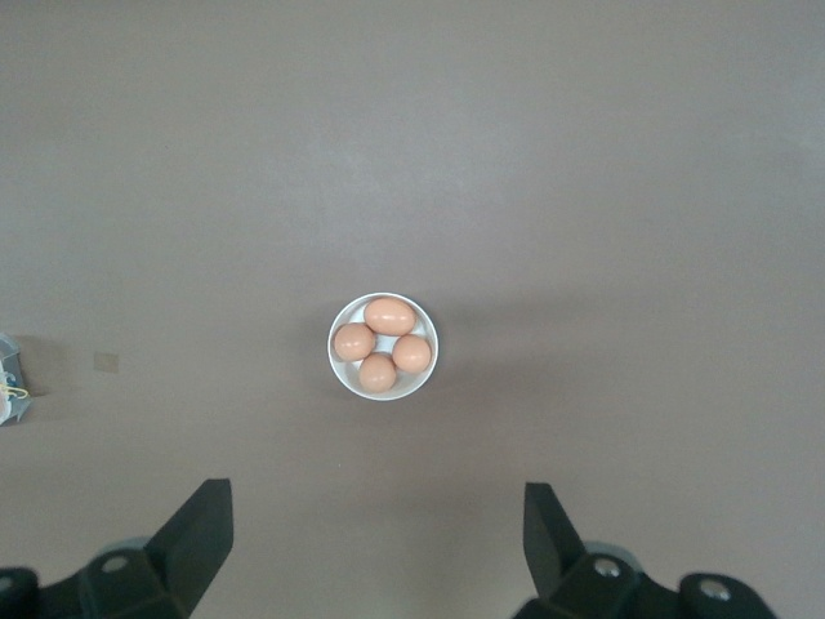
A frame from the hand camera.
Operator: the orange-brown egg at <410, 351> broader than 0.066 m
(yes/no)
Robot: No
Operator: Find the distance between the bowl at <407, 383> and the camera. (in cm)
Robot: 55 cm
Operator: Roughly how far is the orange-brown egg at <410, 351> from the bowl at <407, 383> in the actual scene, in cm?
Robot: 4 cm
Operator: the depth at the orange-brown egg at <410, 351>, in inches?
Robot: 21 in
